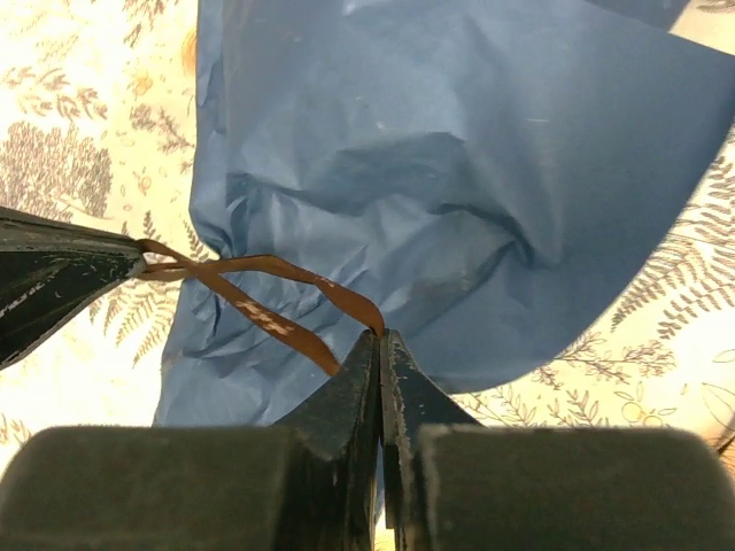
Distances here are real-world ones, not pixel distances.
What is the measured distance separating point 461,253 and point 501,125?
5.5 centimetres

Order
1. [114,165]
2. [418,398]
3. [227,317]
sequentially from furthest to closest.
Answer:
[114,165] → [227,317] → [418,398]

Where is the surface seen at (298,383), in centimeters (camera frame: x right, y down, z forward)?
(-2.8, 4.4, 20.2)

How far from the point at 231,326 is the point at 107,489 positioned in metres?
0.209

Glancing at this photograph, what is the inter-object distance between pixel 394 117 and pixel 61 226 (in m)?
0.156

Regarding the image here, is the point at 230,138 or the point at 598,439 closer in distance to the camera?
the point at 598,439

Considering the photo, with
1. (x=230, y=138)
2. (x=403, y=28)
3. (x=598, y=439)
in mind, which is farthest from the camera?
(x=230, y=138)

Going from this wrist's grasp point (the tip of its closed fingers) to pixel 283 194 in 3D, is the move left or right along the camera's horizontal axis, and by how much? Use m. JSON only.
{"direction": "left", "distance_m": 0.041}

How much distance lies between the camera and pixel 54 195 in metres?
0.349

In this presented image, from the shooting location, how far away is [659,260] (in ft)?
0.759

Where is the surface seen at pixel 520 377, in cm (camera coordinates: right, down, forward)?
(7.5, 5.0, 24.0)

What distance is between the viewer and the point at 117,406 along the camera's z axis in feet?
1.070

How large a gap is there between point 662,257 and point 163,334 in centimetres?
28.6

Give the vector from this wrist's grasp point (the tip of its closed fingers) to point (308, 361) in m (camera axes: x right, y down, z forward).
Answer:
(-0.028, 0.015, 0.055)

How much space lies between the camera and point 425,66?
0.185 m

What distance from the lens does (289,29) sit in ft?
0.648

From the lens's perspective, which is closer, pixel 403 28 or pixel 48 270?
pixel 403 28

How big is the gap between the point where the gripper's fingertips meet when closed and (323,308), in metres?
0.070

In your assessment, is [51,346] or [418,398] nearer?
[418,398]

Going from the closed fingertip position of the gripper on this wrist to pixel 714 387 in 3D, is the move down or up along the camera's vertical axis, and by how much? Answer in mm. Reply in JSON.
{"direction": "down", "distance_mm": 32}

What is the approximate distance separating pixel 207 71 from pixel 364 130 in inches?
3.15

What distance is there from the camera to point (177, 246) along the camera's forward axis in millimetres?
315

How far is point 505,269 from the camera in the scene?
0.217 meters

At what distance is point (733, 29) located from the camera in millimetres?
225

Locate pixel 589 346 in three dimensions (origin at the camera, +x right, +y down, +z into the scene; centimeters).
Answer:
(10.9, 3.5, 23.9)

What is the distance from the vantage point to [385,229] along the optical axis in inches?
8.30

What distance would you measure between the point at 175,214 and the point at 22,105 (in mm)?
157
